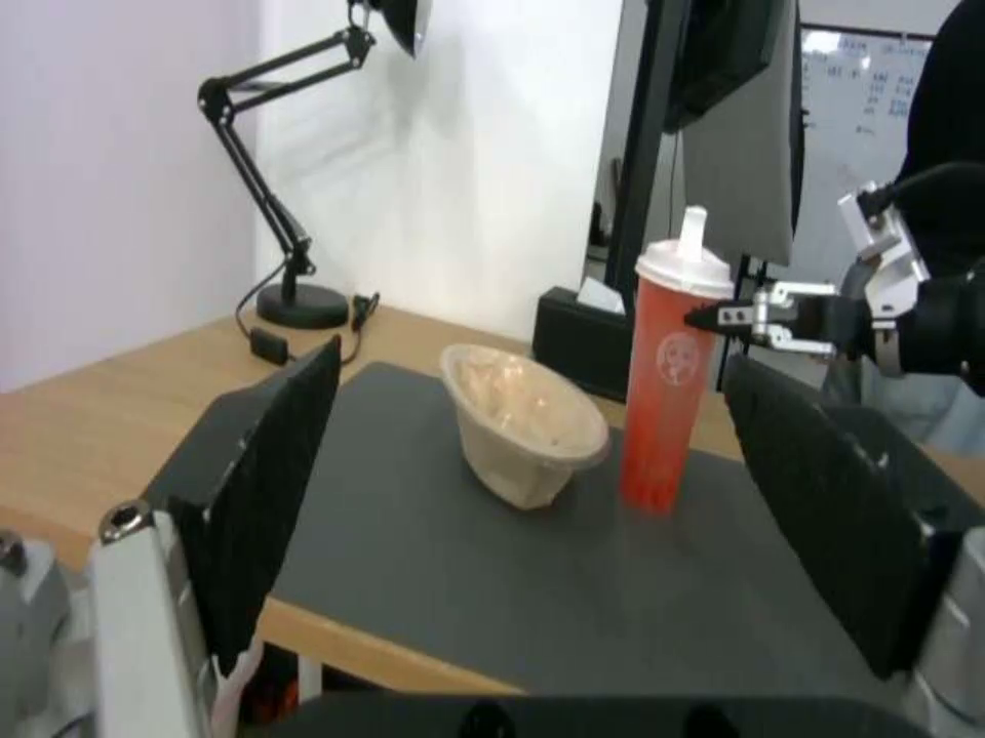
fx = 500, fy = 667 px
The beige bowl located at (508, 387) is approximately 18.1 cm in width.
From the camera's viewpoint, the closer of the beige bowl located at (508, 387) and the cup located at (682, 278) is the cup.
